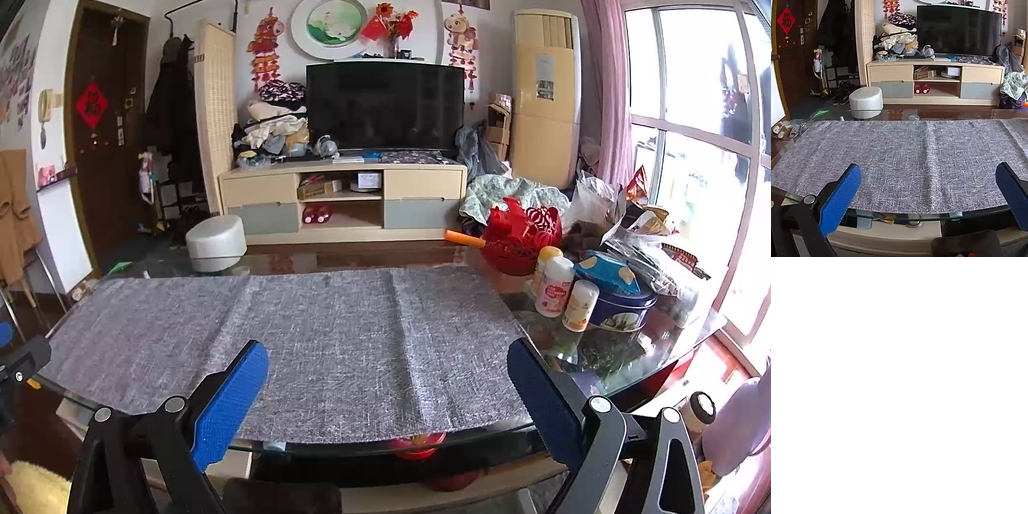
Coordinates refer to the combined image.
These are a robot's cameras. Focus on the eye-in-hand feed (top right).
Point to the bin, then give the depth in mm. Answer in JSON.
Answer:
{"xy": [967, 246], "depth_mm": 336}

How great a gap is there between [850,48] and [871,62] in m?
0.45

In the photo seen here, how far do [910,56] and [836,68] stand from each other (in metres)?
1.06

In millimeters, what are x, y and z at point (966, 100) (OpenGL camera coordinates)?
(715, 307, -1667)

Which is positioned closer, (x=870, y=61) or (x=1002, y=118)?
(x=1002, y=118)

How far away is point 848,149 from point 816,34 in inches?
89.61

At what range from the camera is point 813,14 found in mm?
1774

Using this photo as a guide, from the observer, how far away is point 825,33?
1.79m

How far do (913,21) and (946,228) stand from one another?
6.495ft

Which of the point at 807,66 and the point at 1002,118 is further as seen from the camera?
the point at 807,66

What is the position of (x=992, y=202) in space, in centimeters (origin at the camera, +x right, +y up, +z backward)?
(19.4, -16.7, -29.3)

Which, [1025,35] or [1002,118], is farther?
[1025,35]

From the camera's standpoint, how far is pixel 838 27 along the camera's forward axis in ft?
5.82

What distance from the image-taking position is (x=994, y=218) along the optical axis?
404 millimetres

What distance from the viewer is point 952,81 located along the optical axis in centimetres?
162.5

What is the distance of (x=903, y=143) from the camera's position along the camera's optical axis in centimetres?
52.5

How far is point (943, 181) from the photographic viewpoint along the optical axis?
1.221 ft

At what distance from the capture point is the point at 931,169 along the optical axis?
0.41 m
